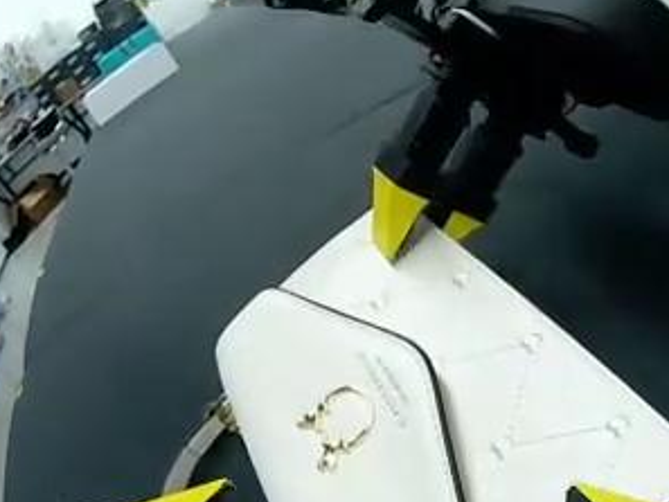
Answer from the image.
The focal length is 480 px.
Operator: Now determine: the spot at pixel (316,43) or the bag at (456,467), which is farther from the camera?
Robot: The spot at pixel (316,43) sits farther back.
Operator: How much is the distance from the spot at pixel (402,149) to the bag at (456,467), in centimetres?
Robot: About 13.4cm, straight-line.
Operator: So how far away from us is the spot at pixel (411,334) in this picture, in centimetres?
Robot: Roughly 19.5cm from the viewpoint.
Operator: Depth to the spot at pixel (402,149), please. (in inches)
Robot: The camera is 8.2in from the spot at pixel (402,149).
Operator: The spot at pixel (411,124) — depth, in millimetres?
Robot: The camera is 205mm from the spot at pixel (411,124).
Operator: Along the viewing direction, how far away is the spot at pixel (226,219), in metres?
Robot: 0.468m.
